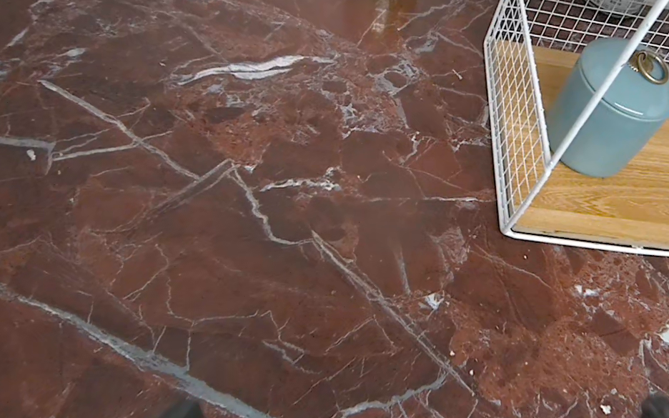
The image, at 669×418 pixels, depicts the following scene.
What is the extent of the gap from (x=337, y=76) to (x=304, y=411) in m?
0.24

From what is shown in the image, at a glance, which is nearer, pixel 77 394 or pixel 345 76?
pixel 77 394

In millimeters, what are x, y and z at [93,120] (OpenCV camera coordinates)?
(-166, -62, 372)

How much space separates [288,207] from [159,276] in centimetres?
8.6

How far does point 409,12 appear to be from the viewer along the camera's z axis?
1.485 feet

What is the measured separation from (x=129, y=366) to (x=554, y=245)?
0.28 m

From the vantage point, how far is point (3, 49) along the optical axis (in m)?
0.40

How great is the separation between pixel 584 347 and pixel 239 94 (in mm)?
307

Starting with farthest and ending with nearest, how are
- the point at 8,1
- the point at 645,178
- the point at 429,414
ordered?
the point at 8,1 → the point at 645,178 → the point at 429,414

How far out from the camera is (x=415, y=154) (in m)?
0.37

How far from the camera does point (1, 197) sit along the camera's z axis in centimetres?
34.1

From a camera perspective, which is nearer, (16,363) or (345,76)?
(16,363)

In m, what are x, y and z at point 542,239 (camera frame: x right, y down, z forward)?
(0.155, 0.021, 0.339)

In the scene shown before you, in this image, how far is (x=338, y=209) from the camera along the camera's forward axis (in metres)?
0.35

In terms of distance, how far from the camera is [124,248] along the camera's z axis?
0.33 meters

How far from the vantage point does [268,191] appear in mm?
352

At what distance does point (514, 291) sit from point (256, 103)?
0.24 metres

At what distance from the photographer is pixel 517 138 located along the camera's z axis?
37.1 centimetres

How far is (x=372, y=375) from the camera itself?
11.74 inches

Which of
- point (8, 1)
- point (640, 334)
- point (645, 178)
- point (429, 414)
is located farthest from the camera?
point (8, 1)

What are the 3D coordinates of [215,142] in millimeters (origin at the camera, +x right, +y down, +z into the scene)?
(-83, -47, 369)

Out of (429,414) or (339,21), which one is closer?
(429,414)

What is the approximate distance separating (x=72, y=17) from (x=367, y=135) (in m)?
0.26
